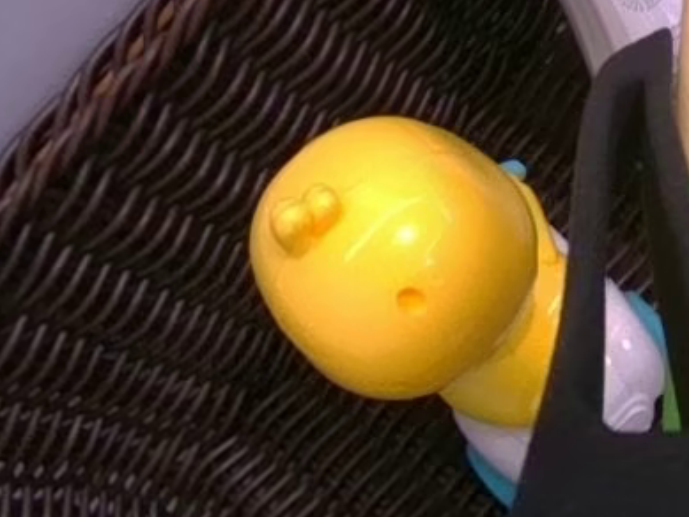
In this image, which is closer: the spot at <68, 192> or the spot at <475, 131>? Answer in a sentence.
The closer one is the spot at <68, 192>.

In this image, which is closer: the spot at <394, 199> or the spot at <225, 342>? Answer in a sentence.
The closer one is the spot at <394, 199>.

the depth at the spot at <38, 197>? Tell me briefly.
Approximately 282 millimeters.

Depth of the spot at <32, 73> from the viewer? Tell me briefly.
Approximately 279 millimeters.

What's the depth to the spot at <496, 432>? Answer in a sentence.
Its depth is about 266 millimeters.

